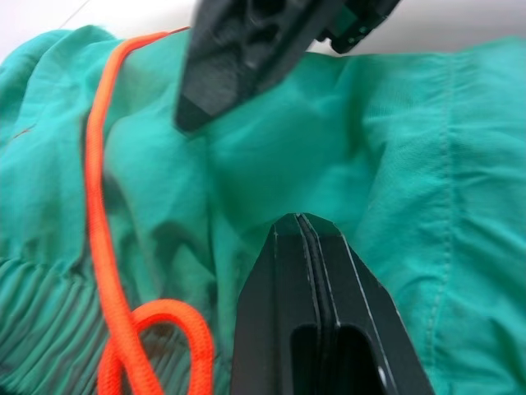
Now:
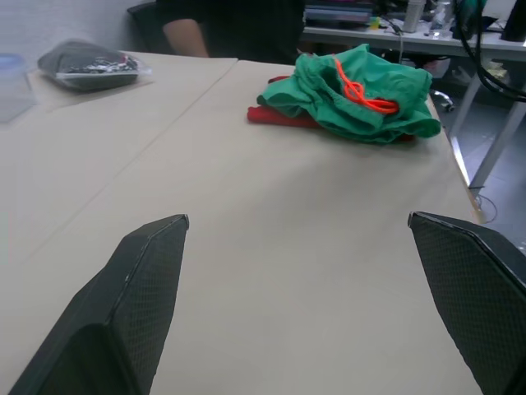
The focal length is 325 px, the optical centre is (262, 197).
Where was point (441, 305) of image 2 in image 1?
on the gripper
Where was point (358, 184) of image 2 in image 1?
out of view
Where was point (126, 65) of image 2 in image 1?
out of view
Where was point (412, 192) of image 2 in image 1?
out of view
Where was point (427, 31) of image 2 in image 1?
out of view
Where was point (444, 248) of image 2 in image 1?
on the gripper
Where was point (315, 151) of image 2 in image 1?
out of view
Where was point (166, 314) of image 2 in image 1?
on the gripper
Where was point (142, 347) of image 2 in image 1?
on the gripper
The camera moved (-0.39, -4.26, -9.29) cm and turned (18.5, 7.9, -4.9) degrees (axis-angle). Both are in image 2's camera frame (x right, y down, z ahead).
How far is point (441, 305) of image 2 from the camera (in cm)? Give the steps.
Same point in image 1: it moves with the camera, so can't triangulate
Estimated depth ≈ 8.4 cm
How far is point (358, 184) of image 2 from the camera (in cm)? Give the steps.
Same point in image 1: out of view, so can't triangulate
Estimated depth ≈ 35.4 cm
